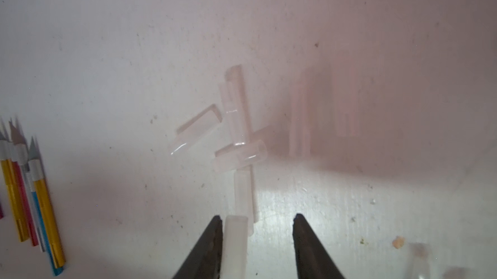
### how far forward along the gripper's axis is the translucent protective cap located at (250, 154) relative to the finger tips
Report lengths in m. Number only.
0.047

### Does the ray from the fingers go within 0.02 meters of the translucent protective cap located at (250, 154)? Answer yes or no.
Yes

